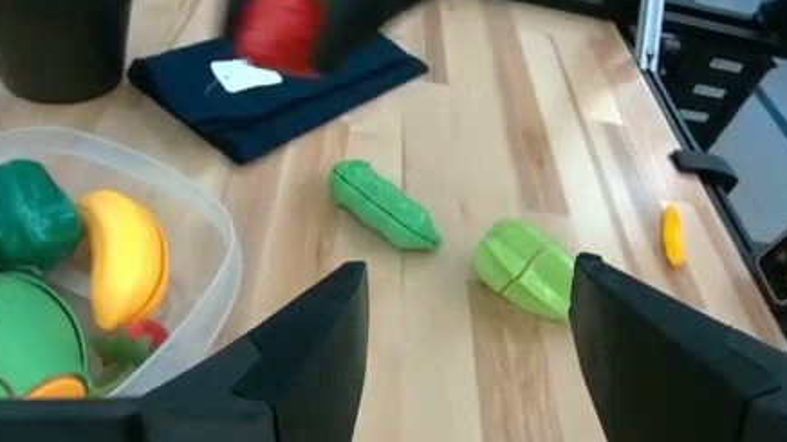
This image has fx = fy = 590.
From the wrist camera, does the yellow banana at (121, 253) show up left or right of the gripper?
left
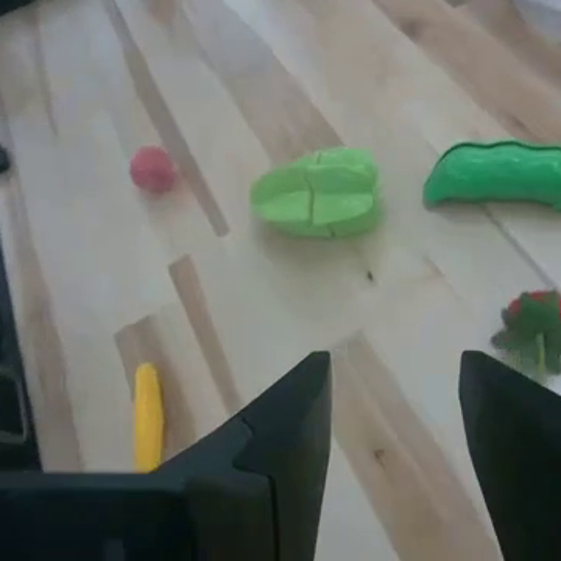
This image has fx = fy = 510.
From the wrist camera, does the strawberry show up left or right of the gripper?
right
